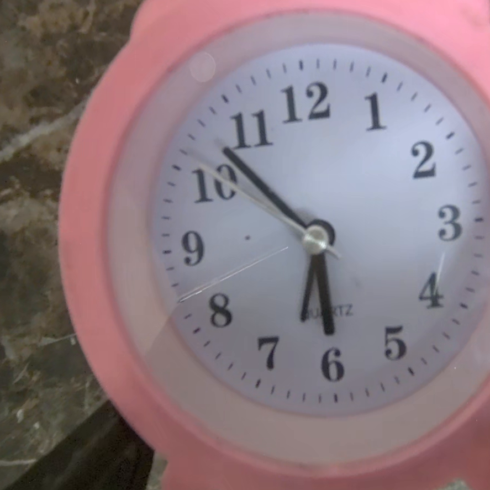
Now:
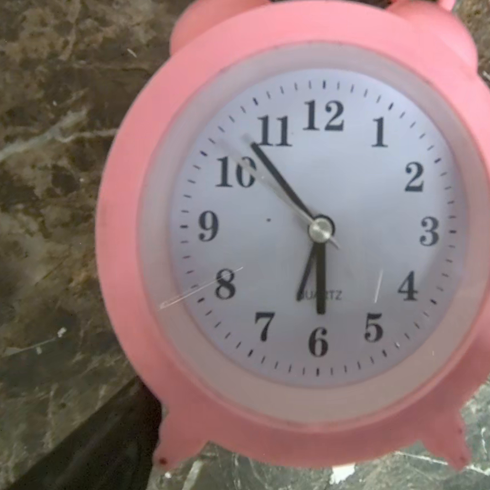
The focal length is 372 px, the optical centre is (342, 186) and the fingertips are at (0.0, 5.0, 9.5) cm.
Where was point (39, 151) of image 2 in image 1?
[64, 132]
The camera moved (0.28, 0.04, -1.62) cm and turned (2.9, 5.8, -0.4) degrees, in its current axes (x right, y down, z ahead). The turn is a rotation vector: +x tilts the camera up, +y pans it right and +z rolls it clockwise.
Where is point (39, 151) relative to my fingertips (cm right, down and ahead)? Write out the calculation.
Match in image 1: (64, 132)
Lens distortion: small
With the camera's turn undone = (64, 132) rotated by (-2.9, -5.8, 0.4) degrees = (3, 145)
Parallax in x = 3 - 39 = -36 px
Pixels from centre = 3 - 342 = -339 px
Depth = (focal length · move right - pixels from centre · move ahead) / parallax = (372 · 0.28 - (-339) · (-1.62)) / (-36) = (104.16 - 549.18) / (-36) = -445.02 / (-36) = 12.4 cm
Right of the camera = (x - centre x) · depth / focal length = (39 - 342) · 12.4 / 372 = -10.1 cm
Down from the camera = (y - centre y) · depth / focal length = (151 - 186) · 12.4 / 372 = -1.2 cm
Offset = (right, down, depth) - fingertips = (-10.1, -1.2, 12.4) - (0.0, 5.0, 9.5) = (-10.1, -6.2, 2.9) cm
Would closing now pinch that exact spot? no
